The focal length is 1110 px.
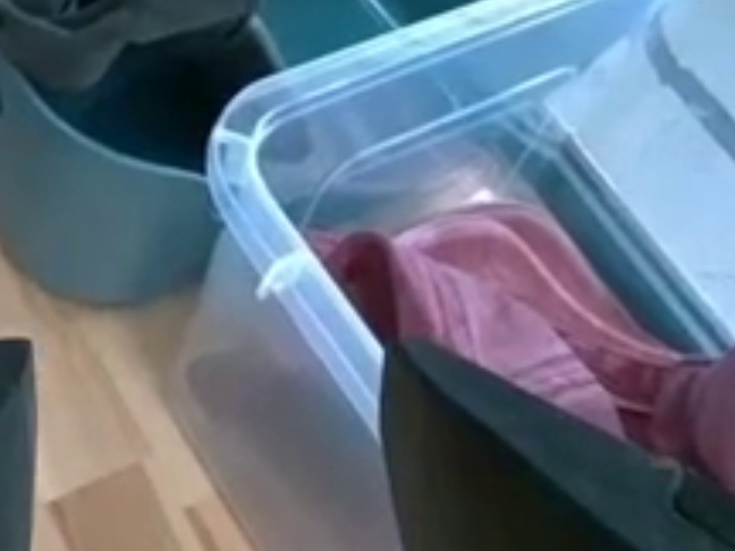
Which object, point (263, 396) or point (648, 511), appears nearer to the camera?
point (648, 511)

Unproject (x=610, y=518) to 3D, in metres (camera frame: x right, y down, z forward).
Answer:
(0.014, 0.015, 0.074)

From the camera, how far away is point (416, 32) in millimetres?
342

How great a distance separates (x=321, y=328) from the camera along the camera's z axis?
0.277m

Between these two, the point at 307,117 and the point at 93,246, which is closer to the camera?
the point at 307,117

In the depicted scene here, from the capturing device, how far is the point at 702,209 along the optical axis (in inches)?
19.33

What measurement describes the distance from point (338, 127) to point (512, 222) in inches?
6.40

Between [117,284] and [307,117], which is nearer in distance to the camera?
[307,117]

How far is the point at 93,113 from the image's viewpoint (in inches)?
17.15

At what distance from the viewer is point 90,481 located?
1.252 feet

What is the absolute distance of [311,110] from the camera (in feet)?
1.033

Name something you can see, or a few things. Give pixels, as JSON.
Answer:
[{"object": "maroon hat", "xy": [614, 399]}]

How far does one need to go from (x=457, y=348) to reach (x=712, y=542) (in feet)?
0.818

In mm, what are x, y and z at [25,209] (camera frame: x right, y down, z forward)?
(-115, -22, 360)

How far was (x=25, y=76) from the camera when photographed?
321mm

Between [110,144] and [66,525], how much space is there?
15.5 centimetres

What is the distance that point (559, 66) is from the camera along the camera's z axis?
425mm

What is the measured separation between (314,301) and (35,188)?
0.120m
